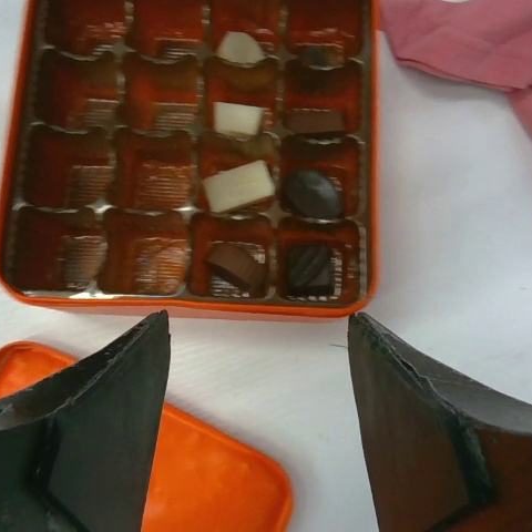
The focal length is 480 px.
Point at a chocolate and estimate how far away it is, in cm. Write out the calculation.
Position in the image: (311, 194)
Edge pixels: (283, 193), (340, 193)
Span in the image = 340 - 283 = 57 px
Real span ~ 3.1 cm
Depth = focal length * real span / span in the image = 480 * 3.1 / 57 = 26.1 cm
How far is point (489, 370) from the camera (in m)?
0.27
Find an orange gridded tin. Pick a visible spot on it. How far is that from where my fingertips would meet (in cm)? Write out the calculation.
Where the fingertips would meet: pixel (257, 321), depth ~ 15.0 cm
Orange gridded tin: pixel (106, 229), depth ~ 24.2 cm
Ahead = object depth - fingertip depth = 24.2 - 15.0 = 9.2 cm
Right of the fingertips ~ -7.7 cm
Down from the fingertips ~ -3.6 cm
Distance = sqrt(ahead**2 + right**2 + down**2) = sqrt(9.2**2 + (-7.7)**2 + (-3.6)**2) = 12.5 cm
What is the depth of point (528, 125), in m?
0.29
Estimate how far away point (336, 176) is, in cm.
26.3
